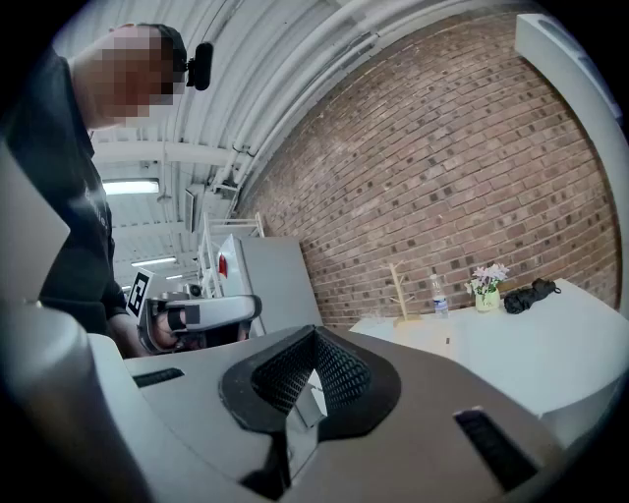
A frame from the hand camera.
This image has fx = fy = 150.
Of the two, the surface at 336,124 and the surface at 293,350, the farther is the surface at 336,124.
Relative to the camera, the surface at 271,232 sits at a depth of 1635 millimeters.
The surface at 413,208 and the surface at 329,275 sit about 738 millimeters from each other.
